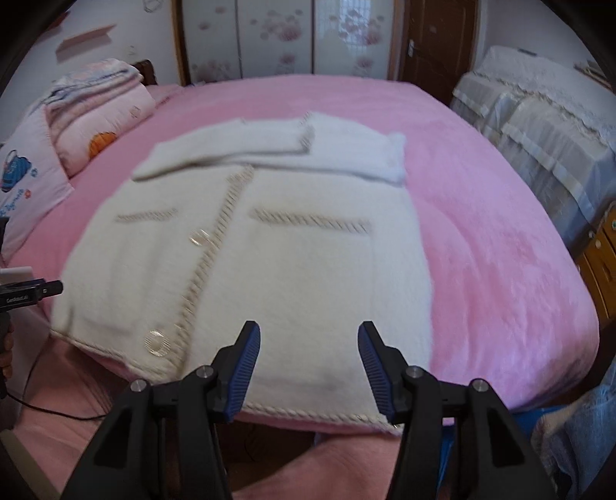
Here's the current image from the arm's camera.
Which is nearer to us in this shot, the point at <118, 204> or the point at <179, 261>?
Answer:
point at <179, 261>
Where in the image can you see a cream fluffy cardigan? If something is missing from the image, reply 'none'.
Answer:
<246, 250>
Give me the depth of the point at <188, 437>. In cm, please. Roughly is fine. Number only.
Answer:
4
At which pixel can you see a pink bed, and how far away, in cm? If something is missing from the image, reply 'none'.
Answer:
<481, 231>, 29 centimeters
